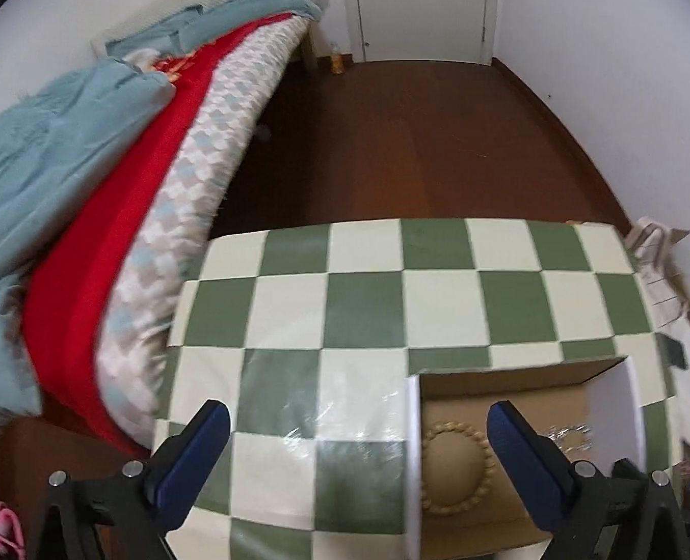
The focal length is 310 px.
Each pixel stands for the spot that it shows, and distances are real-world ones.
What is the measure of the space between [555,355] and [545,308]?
0.162 feet

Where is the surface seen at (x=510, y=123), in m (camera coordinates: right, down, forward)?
(0.760, -0.758, 1.192)

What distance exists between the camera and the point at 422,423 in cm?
22.6

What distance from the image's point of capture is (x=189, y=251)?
1.318 feet

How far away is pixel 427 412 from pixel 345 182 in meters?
0.927

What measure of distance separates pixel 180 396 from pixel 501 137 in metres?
1.411

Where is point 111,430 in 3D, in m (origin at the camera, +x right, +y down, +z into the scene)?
(-0.302, 0.180, 0.281)

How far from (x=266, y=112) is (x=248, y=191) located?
66.0 cm

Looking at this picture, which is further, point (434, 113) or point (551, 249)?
point (434, 113)

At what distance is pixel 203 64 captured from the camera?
72.3 cm

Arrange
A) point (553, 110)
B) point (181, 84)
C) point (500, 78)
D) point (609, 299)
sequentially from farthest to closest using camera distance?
point (500, 78) → point (553, 110) → point (181, 84) → point (609, 299)

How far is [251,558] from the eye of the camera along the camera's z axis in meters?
0.176

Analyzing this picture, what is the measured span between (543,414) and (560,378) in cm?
3.8

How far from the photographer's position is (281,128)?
4.323 feet

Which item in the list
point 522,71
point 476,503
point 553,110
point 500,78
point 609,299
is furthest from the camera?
point 500,78

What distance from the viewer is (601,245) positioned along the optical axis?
0.294m

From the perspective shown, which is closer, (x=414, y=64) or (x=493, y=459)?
(x=493, y=459)

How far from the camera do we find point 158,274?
0.354 meters

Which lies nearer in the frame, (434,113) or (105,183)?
(105,183)

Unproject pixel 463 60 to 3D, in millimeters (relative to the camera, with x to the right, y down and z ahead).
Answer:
(780, -1527, 1638)

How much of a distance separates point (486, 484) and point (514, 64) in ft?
6.832

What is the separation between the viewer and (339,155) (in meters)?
1.136

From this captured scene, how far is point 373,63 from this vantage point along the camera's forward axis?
5.609 feet
